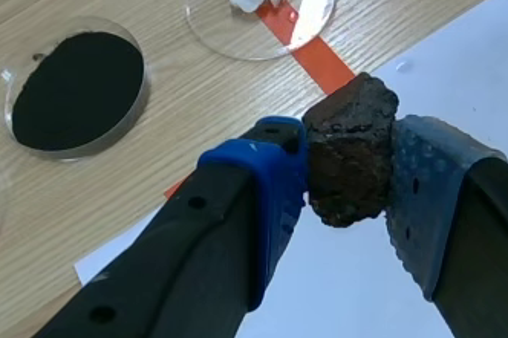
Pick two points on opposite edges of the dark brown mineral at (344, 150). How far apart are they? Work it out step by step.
Real size: about 1.9 cm
Opposite edges: (308, 150), (392, 150)
Size in the image = 392 - 308 = 84 px
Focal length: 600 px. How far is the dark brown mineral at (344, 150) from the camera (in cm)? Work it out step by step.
Depth = focal length * real size / size in the image = 600 * 1.9 / 84 = 13.6 cm
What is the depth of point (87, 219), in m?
0.315
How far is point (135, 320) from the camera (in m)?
0.076
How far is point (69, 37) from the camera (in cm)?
36.5
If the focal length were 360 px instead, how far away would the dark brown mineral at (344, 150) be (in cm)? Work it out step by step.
Depth = focal length * real size / size in the image = 360 * 1.9 / 84 = 8.1 cm
